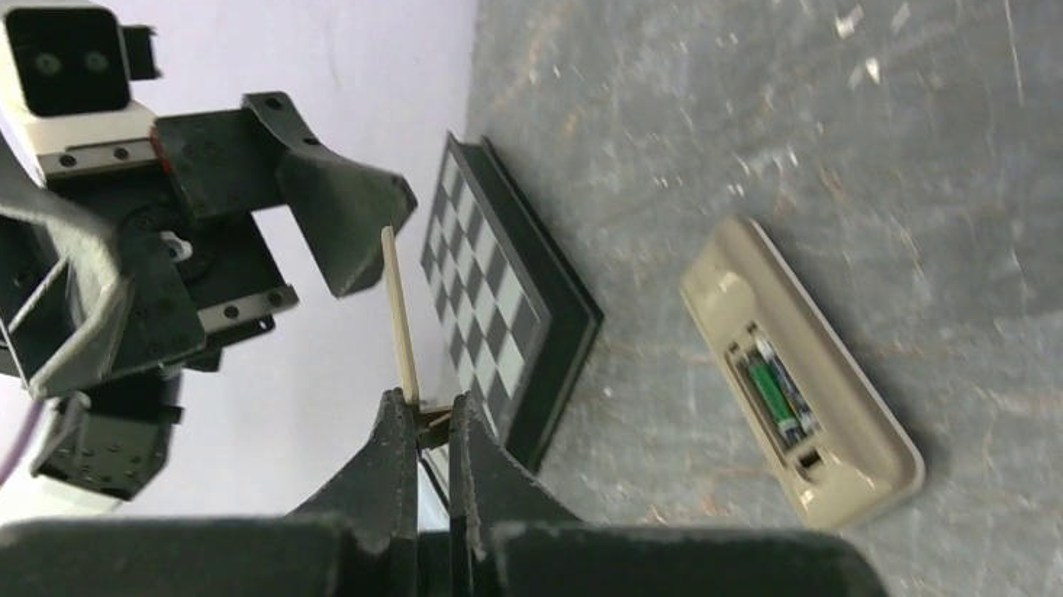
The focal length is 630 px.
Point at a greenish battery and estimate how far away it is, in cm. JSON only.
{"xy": [775, 396], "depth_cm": 24.3}
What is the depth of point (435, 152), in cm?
78.3
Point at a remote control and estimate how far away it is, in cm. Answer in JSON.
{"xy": [849, 419], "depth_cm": 21.3}
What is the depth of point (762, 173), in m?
0.28
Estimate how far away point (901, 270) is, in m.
0.22
